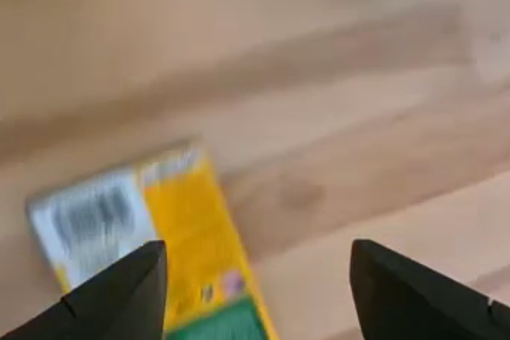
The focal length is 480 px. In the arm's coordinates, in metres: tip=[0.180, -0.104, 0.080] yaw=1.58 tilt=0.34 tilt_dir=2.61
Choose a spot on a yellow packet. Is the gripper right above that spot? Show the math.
Yellow packet: at (199, 237)
Where the gripper would land: (207, 208)
Offset right in the image ≈ -0.003 m
Offset up in the image ≈ -0.011 m
Image right, in the arm's axes = (cos(yaw), sin(yaw)) = (cos(1.58), sin(1.58)) = (-0.009, 1.000)
Image up, in the arm's axes = (-sin(yaw), cos(yaw)) = (-1.000, -0.009)
Move = offset right × image right + offset up × image up = -0.003 × (-0.009, 1.000) + (-0.011) × (-1.000, -0.009) = (0.011, -0.003) m
New position = tip + move = (0.180, -0.104) + (0.011, -0.003) = (0.191, -0.107) m
Distance to move = √(0.011² + (-0.003)²) = 0.011 m
Lined up (within 0.02 m)? 0.011 < 0.02, so yes
